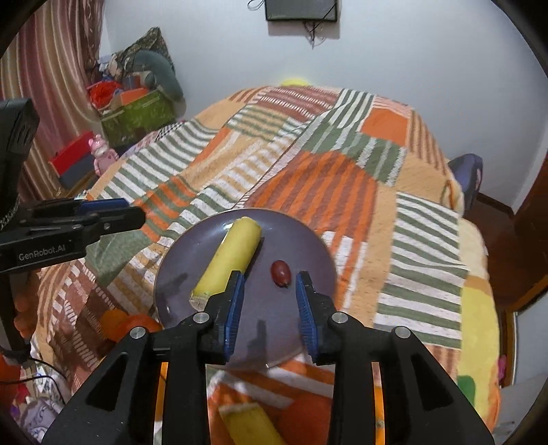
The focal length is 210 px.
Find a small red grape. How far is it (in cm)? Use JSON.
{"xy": [281, 271], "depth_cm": 20.7}
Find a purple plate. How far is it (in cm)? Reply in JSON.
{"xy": [308, 246], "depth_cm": 23.0}
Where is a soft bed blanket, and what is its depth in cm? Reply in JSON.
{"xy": [308, 191], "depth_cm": 30.8}
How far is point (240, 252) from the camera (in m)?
0.213
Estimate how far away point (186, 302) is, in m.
0.200
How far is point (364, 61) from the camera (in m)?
0.819
